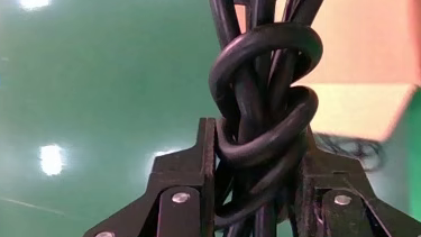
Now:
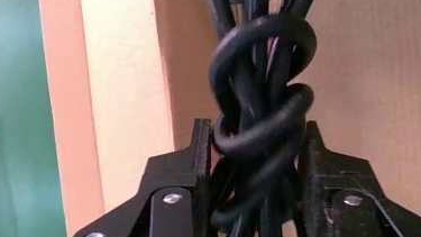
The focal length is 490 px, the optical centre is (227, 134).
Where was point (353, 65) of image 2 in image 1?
out of view
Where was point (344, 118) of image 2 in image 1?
out of view
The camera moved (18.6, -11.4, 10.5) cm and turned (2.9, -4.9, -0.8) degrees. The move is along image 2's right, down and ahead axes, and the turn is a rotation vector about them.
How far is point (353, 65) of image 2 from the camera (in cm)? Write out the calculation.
Same point in image 1: out of view, so can't triangulate
Estimated depth: about 23.4 cm
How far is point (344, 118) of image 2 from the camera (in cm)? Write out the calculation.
Same point in image 1: out of view, so can't triangulate
Estimated depth: about 24.0 cm
